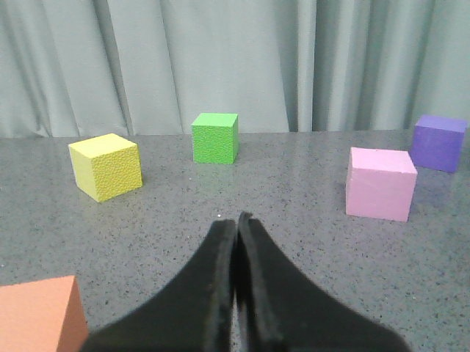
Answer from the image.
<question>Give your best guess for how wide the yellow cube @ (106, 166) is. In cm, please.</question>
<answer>8.8</answer>
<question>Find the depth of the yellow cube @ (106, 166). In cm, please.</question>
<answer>42.8</answer>
